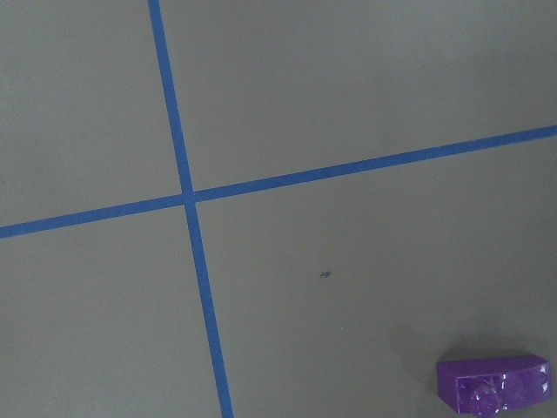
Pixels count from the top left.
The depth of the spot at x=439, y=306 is 36.8 cm.
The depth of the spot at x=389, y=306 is 36.6 cm.
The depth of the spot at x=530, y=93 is 38.0 cm.
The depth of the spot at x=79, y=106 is 36.4 cm.
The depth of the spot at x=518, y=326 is 37.0 cm.
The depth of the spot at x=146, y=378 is 35.6 cm.
